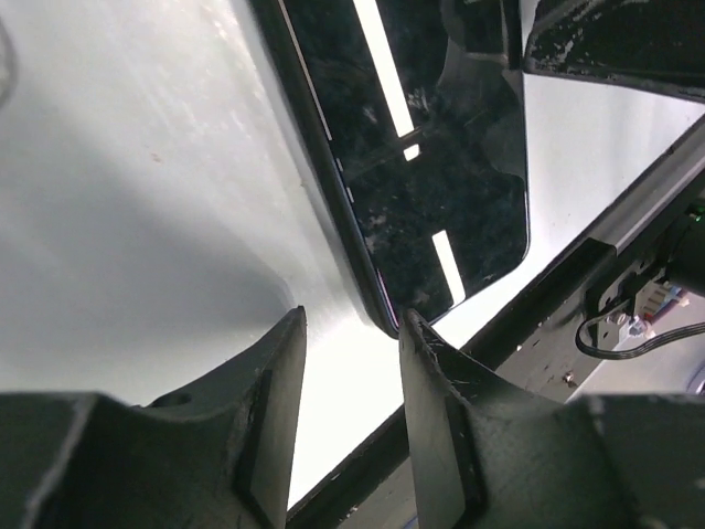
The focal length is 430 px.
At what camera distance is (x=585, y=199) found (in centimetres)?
23.9

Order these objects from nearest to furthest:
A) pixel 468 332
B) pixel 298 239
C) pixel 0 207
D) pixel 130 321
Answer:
pixel 0 207
pixel 130 321
pixel 298 239
pixel 468 332

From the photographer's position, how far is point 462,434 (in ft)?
0.196

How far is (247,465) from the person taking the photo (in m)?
0.070

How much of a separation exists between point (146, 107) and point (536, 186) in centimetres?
17.3

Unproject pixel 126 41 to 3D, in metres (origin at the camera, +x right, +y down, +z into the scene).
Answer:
(-0.050, -0.049, 0.094)

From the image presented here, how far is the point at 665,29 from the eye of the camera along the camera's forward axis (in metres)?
0.114

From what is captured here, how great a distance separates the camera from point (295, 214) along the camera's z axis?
13.7 centimetres

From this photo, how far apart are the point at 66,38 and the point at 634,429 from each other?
11.5cm

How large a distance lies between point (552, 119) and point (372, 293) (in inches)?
4.55

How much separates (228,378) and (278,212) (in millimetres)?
60

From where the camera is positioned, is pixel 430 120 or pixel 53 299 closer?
pixel 53 299

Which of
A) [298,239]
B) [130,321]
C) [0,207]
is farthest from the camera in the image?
[298,239]

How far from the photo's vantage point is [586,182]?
232 mm

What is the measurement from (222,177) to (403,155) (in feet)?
0.185

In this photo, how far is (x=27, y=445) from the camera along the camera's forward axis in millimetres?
32

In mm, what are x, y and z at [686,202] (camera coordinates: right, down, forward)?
(242, -45, 306)

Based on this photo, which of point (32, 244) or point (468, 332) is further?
point (468, 332)

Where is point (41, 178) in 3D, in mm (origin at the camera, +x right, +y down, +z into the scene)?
(-69, -19, 96)

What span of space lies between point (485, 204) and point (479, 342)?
0.342 feet

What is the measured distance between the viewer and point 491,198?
16.9cm

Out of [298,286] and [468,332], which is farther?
[468,332]

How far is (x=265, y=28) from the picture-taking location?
10.8 cm
